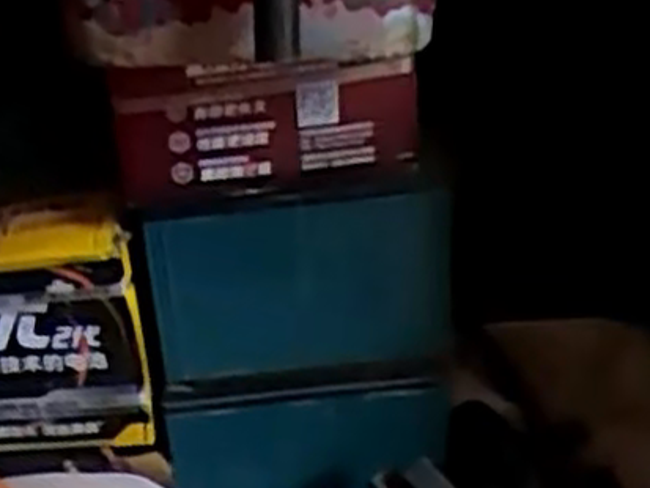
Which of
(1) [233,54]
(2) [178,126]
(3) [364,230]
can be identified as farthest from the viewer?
(3) [364,230]

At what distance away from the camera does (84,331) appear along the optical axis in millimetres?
878

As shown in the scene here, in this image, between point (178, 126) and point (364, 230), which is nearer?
point (178, 126)

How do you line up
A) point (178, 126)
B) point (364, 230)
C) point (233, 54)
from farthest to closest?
point (364, 230), point (178, 126), point (233, 54)

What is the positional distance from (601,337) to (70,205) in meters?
0.454

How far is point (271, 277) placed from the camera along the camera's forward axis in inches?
35.89

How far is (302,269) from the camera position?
37.37 inches

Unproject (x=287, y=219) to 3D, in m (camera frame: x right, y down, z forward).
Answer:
(-0.028, -0.018, 0.871)

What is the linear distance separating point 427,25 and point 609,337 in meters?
0.397

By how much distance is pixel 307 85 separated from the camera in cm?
76.3

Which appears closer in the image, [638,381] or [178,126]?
[178,126]

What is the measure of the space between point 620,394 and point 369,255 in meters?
0.235

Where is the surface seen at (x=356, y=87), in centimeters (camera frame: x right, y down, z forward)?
(2.0, -10.3, 78.1)

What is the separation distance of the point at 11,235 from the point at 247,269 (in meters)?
0.175

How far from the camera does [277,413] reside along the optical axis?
91.9cm

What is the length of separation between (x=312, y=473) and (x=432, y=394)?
11.7 cm

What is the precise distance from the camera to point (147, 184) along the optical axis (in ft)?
2.614

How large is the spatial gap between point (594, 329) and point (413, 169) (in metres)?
0.279

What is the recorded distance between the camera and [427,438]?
92.6 centimetres

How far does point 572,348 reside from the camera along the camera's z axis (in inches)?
40.08

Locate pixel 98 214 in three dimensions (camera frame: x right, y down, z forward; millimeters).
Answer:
(-161, -21, 832)

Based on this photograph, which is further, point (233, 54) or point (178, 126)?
point (178, 126)

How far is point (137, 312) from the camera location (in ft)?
2.884
